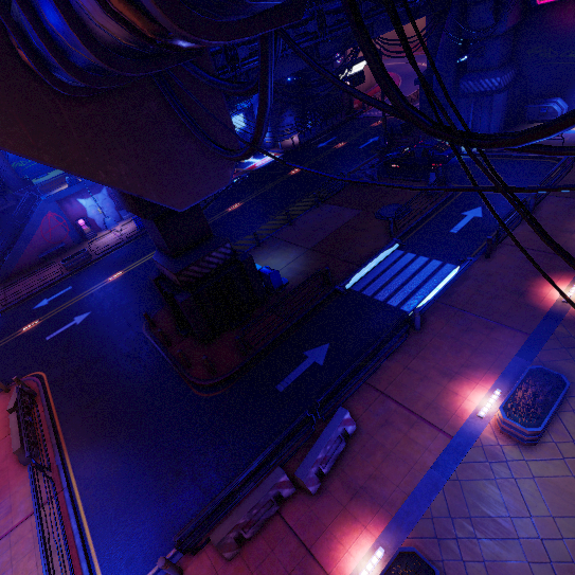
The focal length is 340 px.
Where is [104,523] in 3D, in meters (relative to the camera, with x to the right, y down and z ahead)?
(-5.95, 7.67, 10.56)

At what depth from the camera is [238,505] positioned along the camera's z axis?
9829 millimetres

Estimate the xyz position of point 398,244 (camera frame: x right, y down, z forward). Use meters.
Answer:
(5.99, -2.32, 18.58)

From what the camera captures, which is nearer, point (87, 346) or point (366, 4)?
point (366, 4)

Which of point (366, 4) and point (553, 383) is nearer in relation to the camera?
point (553, 383)

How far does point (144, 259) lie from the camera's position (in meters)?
25.9

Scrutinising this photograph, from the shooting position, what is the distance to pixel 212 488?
10616 mm

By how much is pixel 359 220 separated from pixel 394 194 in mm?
3717

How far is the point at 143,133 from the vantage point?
8.06 m

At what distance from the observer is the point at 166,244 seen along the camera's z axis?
14.4 metres

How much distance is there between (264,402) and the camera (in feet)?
41.8

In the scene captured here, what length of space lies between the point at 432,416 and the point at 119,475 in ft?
36.1

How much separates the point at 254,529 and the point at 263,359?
654cm

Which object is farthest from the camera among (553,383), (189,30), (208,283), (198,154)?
(208,283)

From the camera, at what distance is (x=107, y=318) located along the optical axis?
67.5ft

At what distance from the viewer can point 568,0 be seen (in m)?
22.9

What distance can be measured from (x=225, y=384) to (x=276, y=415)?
2.91m

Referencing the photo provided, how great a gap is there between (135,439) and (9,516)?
4.63m

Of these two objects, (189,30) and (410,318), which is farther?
(410,318)

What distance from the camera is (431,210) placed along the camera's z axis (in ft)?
66.6

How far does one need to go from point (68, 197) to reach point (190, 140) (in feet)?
95.0

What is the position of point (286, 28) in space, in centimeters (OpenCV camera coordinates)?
(-6, -1084, 1461)

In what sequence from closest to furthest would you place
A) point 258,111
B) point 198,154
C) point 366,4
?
1. point 258,111
2. point 198,154
3. point 366,4
